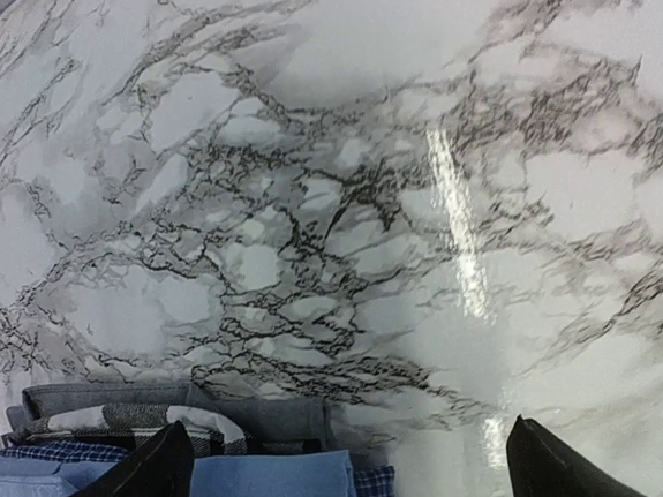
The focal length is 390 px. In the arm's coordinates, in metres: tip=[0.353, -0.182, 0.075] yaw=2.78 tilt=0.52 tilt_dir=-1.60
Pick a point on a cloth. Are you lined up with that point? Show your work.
Cloth: at (125, 424)
Spot straight below the gripper: (381, 377)
Gap right in the picture ≈ -0.111 m
Gap up in the picture ≈ -0.023 m
Picture right, in the arm's axes = (cos(yaw), sin(yaw)) = (cos(2.78), sin(2.78)) = (-0.935, 0.354)
Picture up, in the arm's axes = (-sin(yaw), cos(yaw)) = (-0.354, -0.935)
Move = gap right × picture right + gap up × picture up = -0.111 × (-0.935, 0.354) + (-0.023) × (-0.354, -0.935) = (0.112, -0.018) m
Target = tip + move = (0.353, -0.182) + (0.112, -0.018) = (0.465, -0.200) m
Length of the move = √(0.112² + (-0.018)²) = 0.113 m
Lined up (within 0.02 m)? 0.113 ≥ 0.02, so no
